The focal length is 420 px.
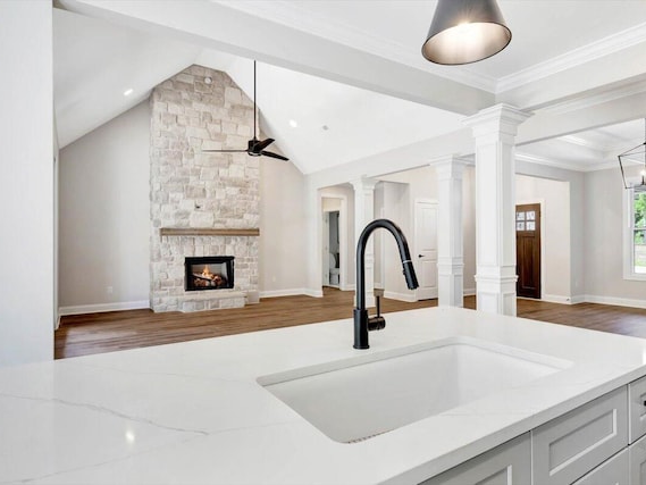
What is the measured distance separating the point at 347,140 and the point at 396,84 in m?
3.79

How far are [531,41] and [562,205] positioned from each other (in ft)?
19.4

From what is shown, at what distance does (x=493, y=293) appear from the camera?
360 cm

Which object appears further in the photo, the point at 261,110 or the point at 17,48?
the point at 261,110

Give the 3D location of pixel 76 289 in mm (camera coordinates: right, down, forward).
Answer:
(-3960, 749, 6778)

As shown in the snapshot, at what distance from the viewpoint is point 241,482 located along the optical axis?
56cm

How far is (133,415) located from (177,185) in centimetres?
689

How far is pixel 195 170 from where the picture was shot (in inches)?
291

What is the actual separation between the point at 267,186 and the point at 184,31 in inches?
250

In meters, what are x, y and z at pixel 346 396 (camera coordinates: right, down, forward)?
(0.07, 0.43, 1.16)

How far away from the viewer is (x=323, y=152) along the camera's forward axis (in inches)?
309

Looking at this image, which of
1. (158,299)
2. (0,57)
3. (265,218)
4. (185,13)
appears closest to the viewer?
(0,57)

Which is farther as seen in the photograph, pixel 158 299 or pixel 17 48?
pixel 158 299

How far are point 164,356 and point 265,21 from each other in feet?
7.27

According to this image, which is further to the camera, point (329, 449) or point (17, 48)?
point (17, 48)

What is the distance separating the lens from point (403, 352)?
4.25ft

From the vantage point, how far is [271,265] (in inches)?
347

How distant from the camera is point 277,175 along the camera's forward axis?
8823 mm

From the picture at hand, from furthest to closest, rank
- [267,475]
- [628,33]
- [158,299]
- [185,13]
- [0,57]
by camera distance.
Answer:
[158,299], [628,33], [185,13], [0,57], [267,475]

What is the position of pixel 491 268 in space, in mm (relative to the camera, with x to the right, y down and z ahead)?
(1462, 228, 3603)

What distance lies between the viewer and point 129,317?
6.44 meters

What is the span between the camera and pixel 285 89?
6649mm

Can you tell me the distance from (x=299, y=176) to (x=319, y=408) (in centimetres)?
824
